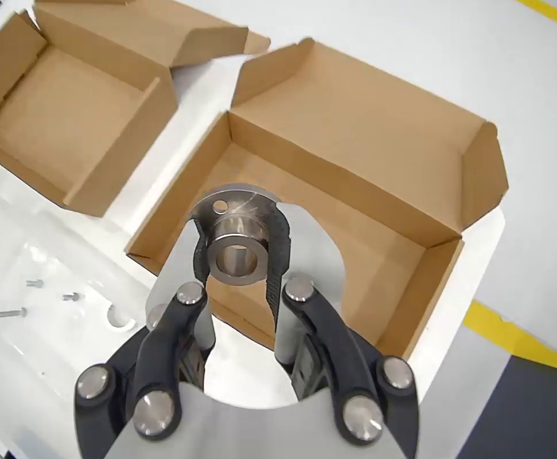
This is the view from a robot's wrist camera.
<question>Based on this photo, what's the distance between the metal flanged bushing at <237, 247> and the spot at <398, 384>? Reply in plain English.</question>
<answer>Straight-line distance, the metal flanged bushing at <237, 247> to the spot at <398, 384>: 9.6 centimeters.</answer>
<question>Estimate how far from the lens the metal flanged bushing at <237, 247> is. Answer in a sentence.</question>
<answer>The distance from the camera to the metal flanged bushing at <237, 247> is 14.3 centimeters.</answer>
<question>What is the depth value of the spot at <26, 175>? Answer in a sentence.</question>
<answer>Judging by eye, the spot at <26, 175> is 35.9 centimeters from the camera.</answer>
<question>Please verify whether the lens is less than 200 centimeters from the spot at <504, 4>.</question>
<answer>yes</answer>
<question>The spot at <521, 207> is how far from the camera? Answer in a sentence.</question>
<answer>The spot at <521, 207> sits 110.5 centimeters from the camera.</answer>
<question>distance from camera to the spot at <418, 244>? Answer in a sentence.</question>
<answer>The spot at <418, 244> appears at a camera distance of 37.0 centimeters.</answer>
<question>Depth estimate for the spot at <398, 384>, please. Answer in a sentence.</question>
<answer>The depth of the spot at <398, 384> is 6.9 centimeters.</answer>
